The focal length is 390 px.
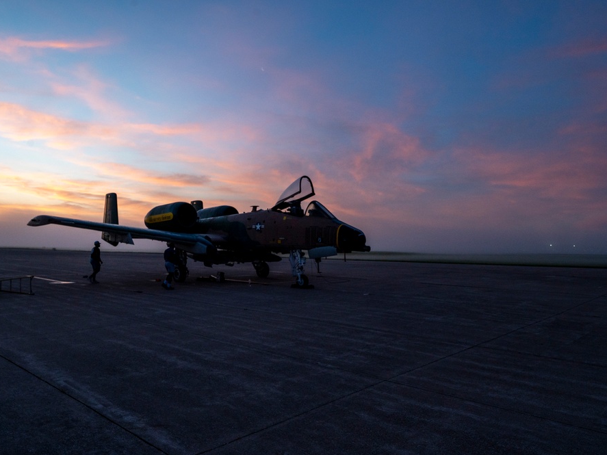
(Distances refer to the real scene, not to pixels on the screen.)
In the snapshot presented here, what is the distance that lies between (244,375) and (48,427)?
6.75 ft

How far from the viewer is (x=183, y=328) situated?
7.42 metres

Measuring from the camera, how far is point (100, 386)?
4.27 metres

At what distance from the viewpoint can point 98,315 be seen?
8.51 metres

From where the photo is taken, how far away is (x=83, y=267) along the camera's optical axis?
84.4 feet

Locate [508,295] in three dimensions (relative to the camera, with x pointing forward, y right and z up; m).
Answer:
(12.76, 6.52, -2.19)

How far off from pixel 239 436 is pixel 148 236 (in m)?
13.9

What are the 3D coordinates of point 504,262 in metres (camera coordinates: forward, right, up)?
(37.34, 18.71, -3.29)

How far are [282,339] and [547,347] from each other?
13.8 feet

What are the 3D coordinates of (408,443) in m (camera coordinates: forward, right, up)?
(3.17, 0.84, -1.73)

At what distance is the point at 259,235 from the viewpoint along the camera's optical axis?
635 inches

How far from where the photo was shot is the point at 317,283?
1626cm

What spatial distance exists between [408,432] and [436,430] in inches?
10.1

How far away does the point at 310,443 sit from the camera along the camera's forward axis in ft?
10.2

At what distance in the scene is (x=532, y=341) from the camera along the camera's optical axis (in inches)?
267

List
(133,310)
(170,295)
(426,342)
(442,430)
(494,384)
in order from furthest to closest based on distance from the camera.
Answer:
(170,295)
(133,310)
(426,342)
(494,384)
(442,430)

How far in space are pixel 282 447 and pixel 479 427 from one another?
1747 mm

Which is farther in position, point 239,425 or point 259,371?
point 259,371

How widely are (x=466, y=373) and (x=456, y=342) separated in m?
1.70

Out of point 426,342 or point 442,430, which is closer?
point 442,430

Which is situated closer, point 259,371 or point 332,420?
point 332,420

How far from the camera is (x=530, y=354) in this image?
5.97 meters

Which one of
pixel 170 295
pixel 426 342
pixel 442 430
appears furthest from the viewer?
pixel 170 295
